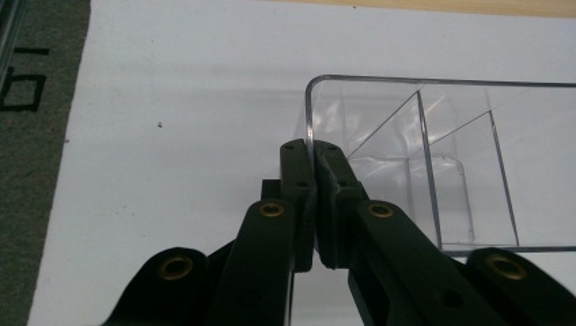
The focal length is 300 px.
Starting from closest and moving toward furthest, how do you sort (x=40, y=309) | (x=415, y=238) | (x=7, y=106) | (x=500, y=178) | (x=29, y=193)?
(x=415, y=238) < (x=40, y=309) < (x=500, y=178) < (x=29, y=193) < (x=7, y=106)

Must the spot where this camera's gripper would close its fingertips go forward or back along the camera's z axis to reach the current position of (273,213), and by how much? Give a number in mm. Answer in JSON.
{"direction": "back", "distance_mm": 37}

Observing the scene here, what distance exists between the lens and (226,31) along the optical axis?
0.719ft

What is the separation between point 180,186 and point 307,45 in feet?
0.45

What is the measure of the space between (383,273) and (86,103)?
21.5cm

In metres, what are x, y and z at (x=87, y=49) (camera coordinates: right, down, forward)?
(-0.141, -0.080, 0.206)

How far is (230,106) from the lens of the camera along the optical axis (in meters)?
0.20

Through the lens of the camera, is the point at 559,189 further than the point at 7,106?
No

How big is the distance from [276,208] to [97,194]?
15.6cm

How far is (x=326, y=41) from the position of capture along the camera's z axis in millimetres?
224

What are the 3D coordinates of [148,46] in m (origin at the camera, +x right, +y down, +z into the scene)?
(-0.100, -0.084, 0.210)

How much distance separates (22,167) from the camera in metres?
0.80

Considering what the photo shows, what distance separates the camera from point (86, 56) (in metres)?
0.20

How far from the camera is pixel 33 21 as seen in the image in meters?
0.92

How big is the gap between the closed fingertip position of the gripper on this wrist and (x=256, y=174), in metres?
0.09

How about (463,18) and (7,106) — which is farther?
(7,106)

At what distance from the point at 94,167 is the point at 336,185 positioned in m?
0.17

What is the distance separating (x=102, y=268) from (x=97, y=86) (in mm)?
119

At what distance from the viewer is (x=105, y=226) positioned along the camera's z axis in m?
0.18

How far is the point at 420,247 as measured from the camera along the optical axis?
6.3cm

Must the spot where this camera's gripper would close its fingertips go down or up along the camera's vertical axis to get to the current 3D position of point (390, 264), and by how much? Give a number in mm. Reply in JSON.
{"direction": "down", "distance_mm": 18}

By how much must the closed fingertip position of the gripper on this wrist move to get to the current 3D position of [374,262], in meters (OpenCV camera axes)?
(0.009, 0.020, -0.046)

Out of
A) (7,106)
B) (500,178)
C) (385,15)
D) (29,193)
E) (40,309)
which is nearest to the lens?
(40,309)

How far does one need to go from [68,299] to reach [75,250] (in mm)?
27

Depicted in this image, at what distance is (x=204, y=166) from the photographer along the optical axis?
7.59 inches

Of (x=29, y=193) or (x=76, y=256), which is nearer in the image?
(x=76, y=256)

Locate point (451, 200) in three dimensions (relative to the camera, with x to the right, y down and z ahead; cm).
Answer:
(11.3, 2.6, 20.2)
